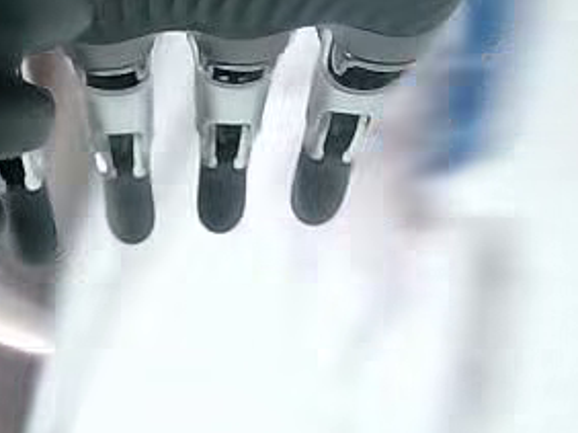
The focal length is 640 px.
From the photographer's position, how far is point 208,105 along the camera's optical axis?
158 mm

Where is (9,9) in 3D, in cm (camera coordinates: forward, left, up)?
(5.7, 2.4, 1.8)

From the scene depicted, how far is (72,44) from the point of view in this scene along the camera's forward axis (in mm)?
119

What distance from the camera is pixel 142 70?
0.145 m

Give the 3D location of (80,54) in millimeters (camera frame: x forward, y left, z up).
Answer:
(128, 40, 31)

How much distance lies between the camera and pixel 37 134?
68 mm

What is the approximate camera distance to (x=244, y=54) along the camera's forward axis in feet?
0.397

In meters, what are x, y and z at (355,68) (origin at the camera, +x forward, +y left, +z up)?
(0.128, -0.011, 0.025)

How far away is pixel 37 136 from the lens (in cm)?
6.8

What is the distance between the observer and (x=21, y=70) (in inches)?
2.72

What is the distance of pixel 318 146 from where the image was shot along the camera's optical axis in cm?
17.0

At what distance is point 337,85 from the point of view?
14.3 cm
